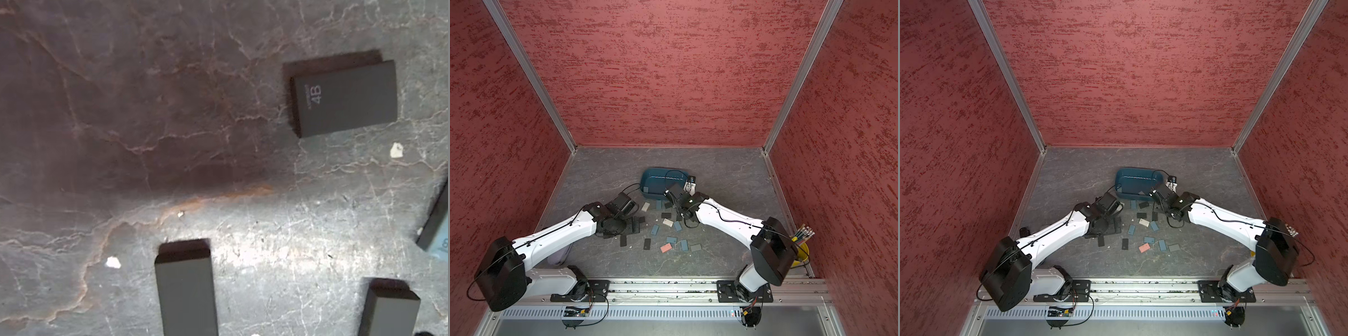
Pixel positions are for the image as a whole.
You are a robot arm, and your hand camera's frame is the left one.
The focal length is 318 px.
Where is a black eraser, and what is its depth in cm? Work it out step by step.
Location: (344, 98)
Edges: (291, 108), (396, 90)
Size in the image = sqrt((396 - 291)^2 + (108 - 90)^2) = 107 px
Actual size ≈ 4.6 cm
Depth = focal length * actual size / size in the image = 318 * 4.6 / 107 = 13.7 cm
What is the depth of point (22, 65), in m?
0.127
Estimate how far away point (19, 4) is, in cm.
12.3
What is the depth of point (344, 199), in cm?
15.5
